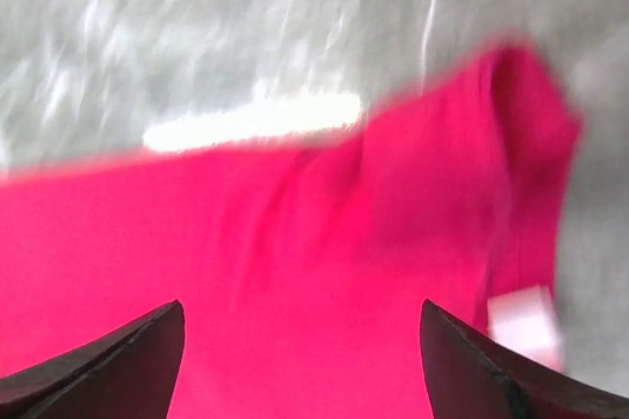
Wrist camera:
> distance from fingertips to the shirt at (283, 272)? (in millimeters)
92mm
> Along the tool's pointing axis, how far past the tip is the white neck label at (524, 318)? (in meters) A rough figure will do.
0.03m
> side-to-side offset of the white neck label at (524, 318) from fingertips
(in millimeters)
right: 98mm
